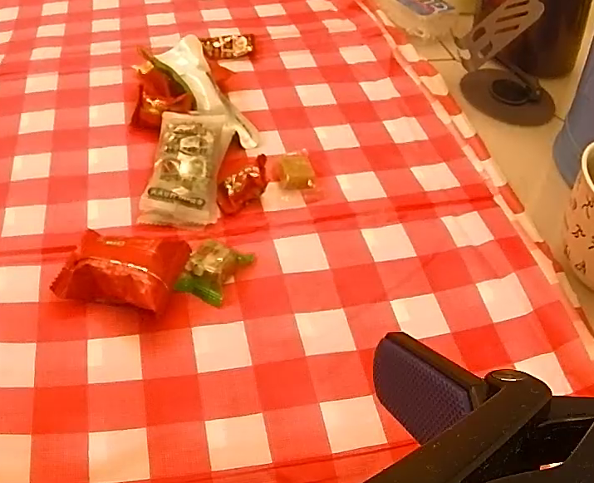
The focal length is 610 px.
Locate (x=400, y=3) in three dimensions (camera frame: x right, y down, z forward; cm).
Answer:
(10.8, -22.8, 57.4)

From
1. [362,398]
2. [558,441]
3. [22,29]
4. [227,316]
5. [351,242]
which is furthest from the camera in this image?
[22,29]

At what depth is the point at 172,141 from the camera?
393mm

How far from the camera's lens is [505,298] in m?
0.36

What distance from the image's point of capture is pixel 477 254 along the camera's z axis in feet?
1.24

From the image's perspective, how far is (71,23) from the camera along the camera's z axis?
0.56m

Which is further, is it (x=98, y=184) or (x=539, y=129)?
(x=539, y=129)

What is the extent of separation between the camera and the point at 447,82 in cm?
52.9

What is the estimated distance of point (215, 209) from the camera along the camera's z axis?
1.255ft

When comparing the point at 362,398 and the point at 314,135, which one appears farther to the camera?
the point at 314,135

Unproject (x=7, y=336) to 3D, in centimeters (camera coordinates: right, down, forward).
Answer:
(-15.3, 5.4, 30.7)

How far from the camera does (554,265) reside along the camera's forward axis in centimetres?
37.9

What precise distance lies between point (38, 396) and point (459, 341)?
0.22 m

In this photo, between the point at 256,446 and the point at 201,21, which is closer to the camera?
the point at 256,446

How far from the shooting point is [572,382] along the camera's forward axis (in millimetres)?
317

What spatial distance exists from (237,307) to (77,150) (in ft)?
0.60

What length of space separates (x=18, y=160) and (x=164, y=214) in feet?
0.43

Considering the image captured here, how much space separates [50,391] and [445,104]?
0.37 meters

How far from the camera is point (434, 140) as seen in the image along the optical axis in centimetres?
46.0

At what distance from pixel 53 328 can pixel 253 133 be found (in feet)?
0.67

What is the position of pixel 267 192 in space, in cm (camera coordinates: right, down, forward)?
(-1.9, -3.2, 40.7)

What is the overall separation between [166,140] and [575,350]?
0.29 meters

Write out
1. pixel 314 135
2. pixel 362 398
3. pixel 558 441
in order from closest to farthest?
pixel 558 441, pixel 362 398, pixel 314 135
